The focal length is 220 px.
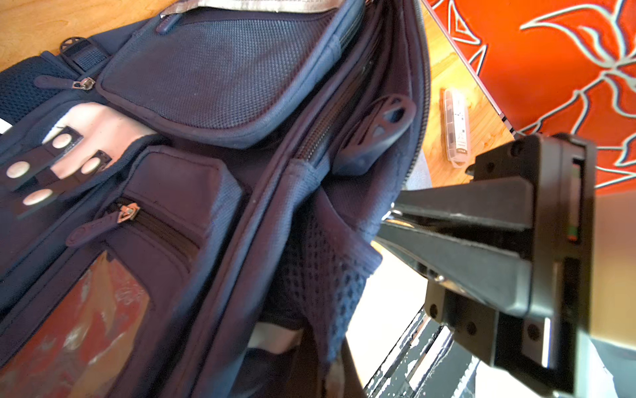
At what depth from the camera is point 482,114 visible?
1.486 feet

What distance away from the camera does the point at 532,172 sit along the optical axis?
3.72 inches

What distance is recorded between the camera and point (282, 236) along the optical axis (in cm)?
8.9

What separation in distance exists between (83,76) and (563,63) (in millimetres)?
729

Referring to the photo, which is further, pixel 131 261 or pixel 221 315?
pixel 131 261

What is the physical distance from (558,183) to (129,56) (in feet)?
1.085

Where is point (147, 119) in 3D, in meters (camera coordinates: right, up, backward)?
(-0.118, 0.045, -0.150)

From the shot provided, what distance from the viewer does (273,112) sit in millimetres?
109

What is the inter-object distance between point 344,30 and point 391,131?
6.8 centimetres

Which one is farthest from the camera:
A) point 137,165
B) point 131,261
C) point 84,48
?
point 84,48

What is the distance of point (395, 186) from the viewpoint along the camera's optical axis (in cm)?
8.6

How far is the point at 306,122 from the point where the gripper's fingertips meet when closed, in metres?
0.080

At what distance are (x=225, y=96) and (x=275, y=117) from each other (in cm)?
3.9

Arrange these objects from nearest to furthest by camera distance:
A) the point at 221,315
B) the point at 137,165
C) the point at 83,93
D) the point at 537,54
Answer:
the point at 221,315
the point at 137,165
the point at 83,93
the point at 537,54

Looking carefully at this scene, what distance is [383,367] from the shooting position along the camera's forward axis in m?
0.310

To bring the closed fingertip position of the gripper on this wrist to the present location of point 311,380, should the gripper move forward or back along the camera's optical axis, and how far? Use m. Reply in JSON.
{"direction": "back", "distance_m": 0.034}

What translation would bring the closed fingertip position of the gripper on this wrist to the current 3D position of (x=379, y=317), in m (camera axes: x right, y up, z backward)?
(0.082, -0.117, -0.224)

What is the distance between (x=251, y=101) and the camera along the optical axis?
0.381ft

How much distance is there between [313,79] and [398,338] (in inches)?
13.67

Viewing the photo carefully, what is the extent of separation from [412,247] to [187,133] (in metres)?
0.129

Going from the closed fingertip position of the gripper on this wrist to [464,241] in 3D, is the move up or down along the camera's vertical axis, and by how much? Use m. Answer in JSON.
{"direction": "up", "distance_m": 0.032}

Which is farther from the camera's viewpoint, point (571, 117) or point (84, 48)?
point (571, 117)

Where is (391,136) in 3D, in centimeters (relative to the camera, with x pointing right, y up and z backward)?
(2.6, 2.0, -8.6)

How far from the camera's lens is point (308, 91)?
0.115m

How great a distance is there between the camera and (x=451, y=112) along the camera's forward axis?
40.5cm

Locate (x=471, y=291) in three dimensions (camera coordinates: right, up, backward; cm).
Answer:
(5.9, -3.7, -8.8)

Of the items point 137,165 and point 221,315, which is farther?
point 137,165
